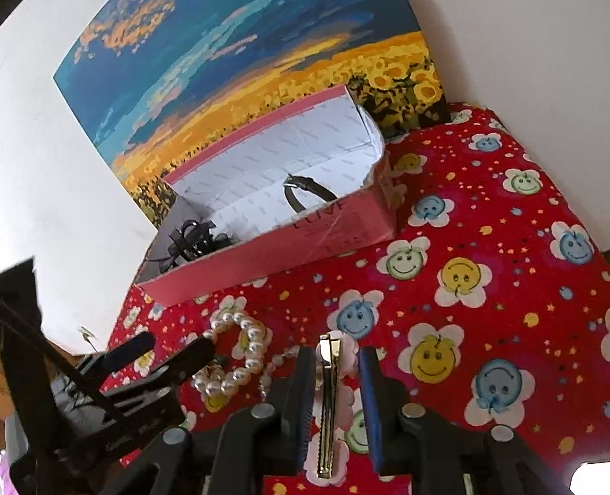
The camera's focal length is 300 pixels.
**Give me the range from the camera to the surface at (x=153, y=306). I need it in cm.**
33.9 centimetres.

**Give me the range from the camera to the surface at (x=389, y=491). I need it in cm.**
10.3 centimetres.

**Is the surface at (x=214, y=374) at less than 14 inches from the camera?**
Yep.

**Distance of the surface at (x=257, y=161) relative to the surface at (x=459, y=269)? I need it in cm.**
27.5 centimetres.

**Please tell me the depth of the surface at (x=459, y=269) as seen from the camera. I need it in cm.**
16.9 centimetres.

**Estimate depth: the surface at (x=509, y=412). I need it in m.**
0.101 metres.

